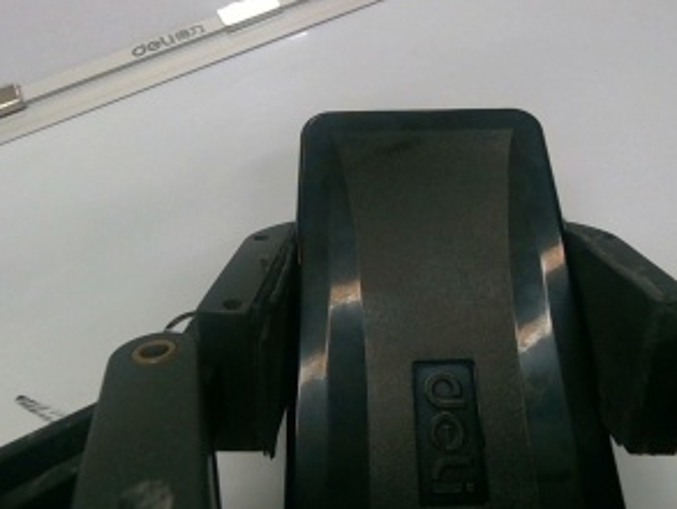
Okay, pixel column 350, row 63 versus pixel column 463, row 406: which one's closer to the camera?
Answer: pixel column 463, row 406
So how far away from us is pixel column 479, row 477 in this picture, in mm?
Answer: 68 millimeters
Depth of pixel column 139, row 158 from the viewer, in mm?
Answer: 142 millimeters
I'd like the distance from the camera to the black eraser seen at column 428, row 313. (in mm)
Answer: 79 millimeters
Report the depth value at pixel column 264, row 482. (in mm)
Answer: 96 millimeters
